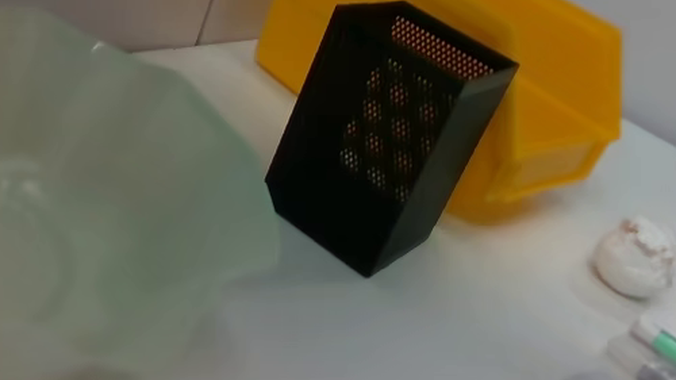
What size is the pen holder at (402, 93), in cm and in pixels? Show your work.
Real span ≈ 12.9 cm
Opposite edges: (318, 243), (437, 21)
Span in the image = √((437 - 318)² + (243 - 21)²) = 252 px
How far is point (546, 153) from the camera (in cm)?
46.8
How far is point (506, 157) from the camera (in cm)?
43.6
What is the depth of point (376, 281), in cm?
38.8
